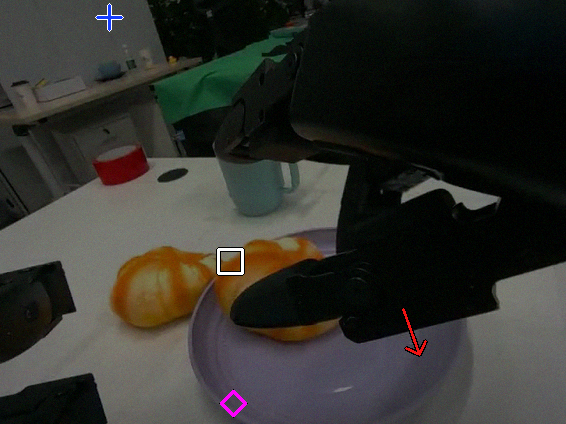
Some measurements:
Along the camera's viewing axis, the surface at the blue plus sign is 84.6 inches out.
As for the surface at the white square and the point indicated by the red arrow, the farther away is the surface at the white square.
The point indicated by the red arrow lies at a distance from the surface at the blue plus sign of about 102.5 inches.
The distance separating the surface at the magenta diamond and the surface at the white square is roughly 4.6 inches.
